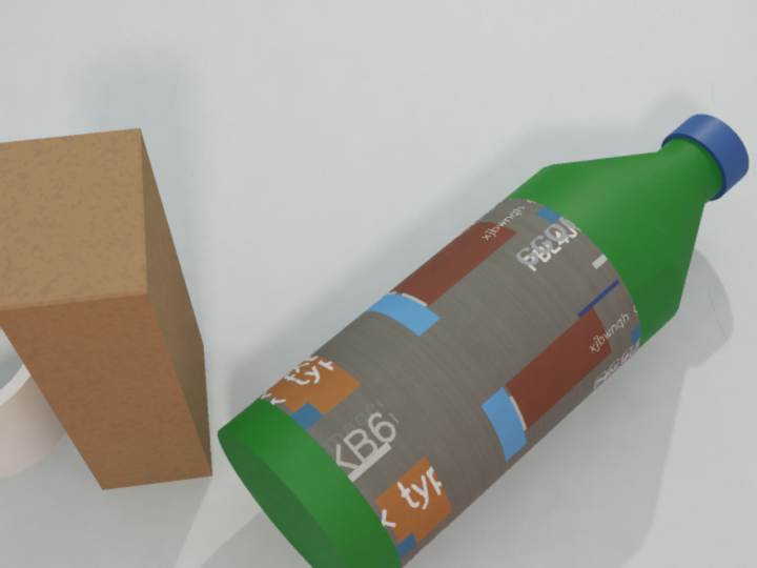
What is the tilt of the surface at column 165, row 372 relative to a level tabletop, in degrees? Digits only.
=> 90
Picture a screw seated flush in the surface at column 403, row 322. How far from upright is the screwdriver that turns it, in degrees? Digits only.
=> 24
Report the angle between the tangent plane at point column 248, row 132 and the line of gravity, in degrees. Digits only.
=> 90
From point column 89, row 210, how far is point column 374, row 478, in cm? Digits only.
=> 11
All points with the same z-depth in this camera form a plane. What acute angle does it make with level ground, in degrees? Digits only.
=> 29
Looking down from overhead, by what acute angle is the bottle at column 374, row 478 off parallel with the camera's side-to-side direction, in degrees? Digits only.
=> 43
